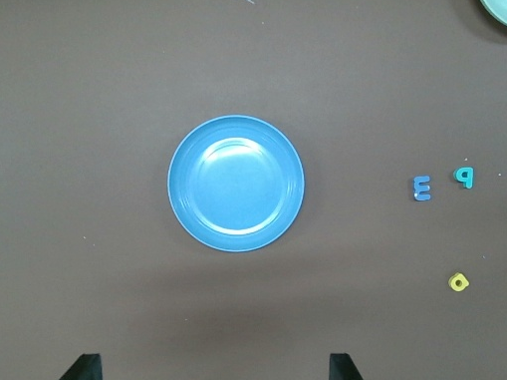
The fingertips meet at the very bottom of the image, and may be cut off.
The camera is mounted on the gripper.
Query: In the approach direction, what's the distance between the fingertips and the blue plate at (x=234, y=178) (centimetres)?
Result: 42.0 centimetres
